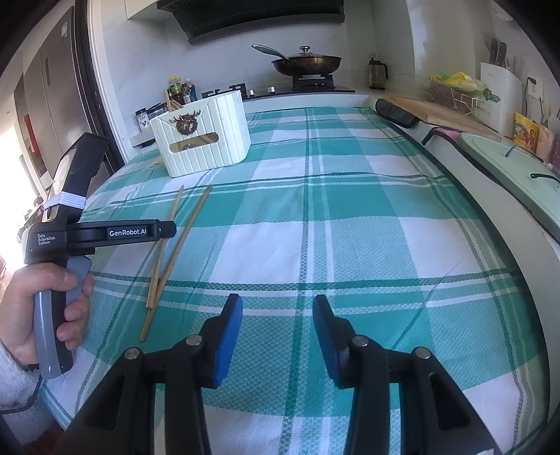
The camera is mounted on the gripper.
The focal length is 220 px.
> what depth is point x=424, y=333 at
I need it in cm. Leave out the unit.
11.5
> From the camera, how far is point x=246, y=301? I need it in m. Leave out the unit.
0.161
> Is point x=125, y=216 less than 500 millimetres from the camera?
yes
